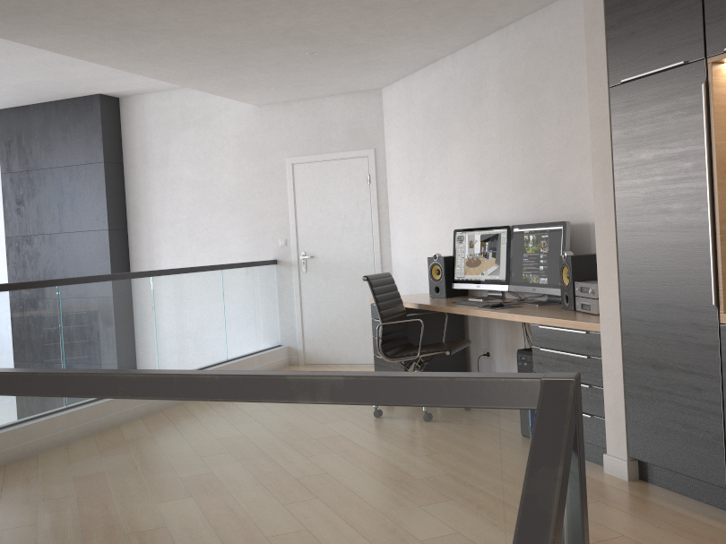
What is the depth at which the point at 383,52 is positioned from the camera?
6.19 m

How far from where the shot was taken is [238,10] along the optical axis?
4882mm

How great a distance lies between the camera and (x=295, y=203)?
811cm

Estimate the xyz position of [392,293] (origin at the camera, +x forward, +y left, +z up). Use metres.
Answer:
(5.82, -0.21, -0.16)

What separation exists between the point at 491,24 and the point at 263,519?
4.75 meters

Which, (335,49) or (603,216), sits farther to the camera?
(335,49)

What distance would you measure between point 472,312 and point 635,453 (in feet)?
5.23

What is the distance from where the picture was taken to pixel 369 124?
775 centimetres

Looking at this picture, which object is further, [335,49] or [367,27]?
[335,49]

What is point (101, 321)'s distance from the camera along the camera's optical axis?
584 cm

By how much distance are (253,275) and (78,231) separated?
7.69ft

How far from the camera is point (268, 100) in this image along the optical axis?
7.96 metres

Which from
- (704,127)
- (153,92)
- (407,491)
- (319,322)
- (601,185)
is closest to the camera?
(407,491)

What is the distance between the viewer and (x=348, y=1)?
190 inches

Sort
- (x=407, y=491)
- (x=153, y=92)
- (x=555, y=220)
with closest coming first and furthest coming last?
1. (x=407, y=491)
2. (x=555, y=220)
3. (x=153, y=92)

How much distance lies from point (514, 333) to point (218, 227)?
153 inches

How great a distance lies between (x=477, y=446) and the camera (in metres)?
1.30

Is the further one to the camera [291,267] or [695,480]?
[291,267]

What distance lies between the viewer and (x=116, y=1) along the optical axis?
4.58m

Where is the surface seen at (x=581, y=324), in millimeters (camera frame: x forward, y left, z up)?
(4115, -1132, -274)

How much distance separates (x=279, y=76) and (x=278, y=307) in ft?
8.19

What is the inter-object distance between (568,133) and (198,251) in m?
4.76

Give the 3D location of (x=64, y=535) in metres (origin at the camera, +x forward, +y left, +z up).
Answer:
(1.65, 0.61, -0.54)
